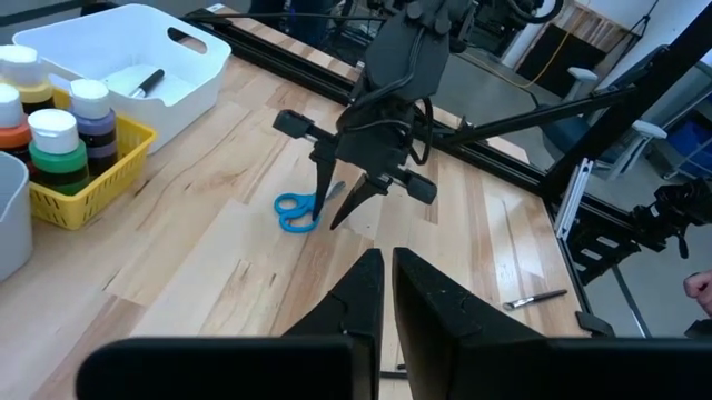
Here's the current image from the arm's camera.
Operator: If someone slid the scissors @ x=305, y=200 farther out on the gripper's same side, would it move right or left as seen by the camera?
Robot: left
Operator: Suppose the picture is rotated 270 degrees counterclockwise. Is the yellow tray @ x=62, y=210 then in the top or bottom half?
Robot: top
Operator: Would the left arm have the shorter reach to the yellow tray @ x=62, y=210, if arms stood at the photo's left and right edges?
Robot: yes
